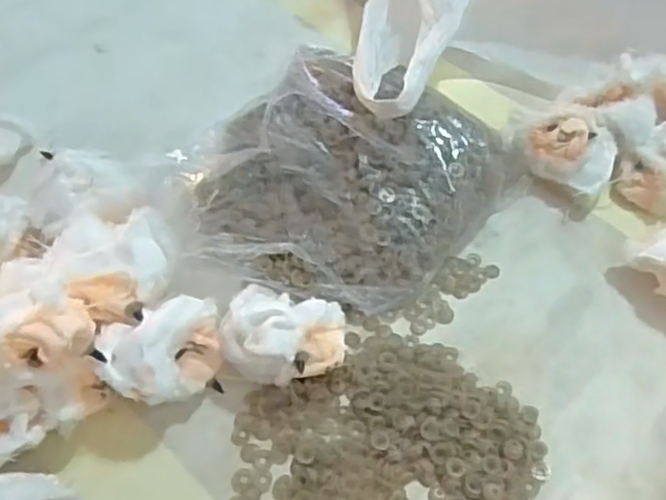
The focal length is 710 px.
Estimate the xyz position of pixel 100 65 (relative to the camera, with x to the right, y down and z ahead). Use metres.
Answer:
(-0.163, -0.130, 0.503)

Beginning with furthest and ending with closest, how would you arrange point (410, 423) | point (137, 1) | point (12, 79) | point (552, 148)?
point (137, 1), point (12, 79), point (552, 148), point (410, 423)

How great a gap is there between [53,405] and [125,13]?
318mm

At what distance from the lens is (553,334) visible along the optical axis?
1.219 feet

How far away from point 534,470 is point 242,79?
324mm

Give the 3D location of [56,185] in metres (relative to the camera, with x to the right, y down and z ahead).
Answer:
(-0.152, -0.035, 0.394)

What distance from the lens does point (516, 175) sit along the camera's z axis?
0.422 metres

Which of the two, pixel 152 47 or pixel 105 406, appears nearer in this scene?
pixel 105 406

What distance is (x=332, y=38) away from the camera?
1.662 feet

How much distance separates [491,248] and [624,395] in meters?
0.107

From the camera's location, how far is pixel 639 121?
418mm

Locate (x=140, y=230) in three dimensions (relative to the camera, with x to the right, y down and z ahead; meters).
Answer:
(-0.095, -0.010, 0.355)

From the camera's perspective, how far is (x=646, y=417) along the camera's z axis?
344mm

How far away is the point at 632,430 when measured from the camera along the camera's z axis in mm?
340

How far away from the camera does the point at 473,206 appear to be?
39.4 centimetres

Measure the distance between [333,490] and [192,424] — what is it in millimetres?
77

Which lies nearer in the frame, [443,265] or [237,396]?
[237,396]

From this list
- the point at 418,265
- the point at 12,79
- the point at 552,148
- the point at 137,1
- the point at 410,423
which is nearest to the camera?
the point at 410,423

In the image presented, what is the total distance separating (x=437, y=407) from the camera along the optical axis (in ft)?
1.112

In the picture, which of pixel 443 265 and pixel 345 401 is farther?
pixel 443 265

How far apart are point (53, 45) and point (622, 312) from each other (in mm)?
416

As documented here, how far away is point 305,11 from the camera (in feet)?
1.712

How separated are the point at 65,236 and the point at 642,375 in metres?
0.299
